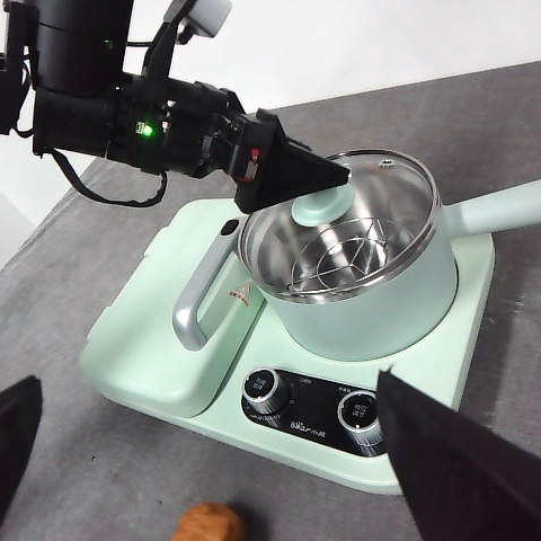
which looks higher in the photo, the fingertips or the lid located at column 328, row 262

In the photo, the lid located at column 328, row 262 appears higher than the fingertips.

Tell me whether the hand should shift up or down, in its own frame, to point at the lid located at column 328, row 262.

It's down.

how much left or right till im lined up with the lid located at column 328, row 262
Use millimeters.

It's 92 mm to the right.

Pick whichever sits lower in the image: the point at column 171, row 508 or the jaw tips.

The point at column 171, row 508 is lower in the image.

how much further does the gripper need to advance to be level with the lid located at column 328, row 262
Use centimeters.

Close to 26.2 cm.

